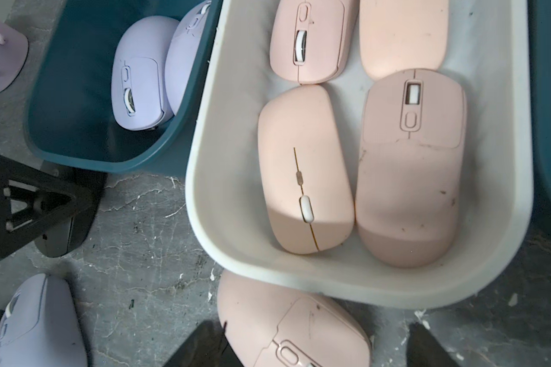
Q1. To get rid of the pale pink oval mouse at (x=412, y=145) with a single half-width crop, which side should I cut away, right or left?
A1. Right

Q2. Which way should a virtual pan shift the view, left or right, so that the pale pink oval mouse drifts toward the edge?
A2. Left

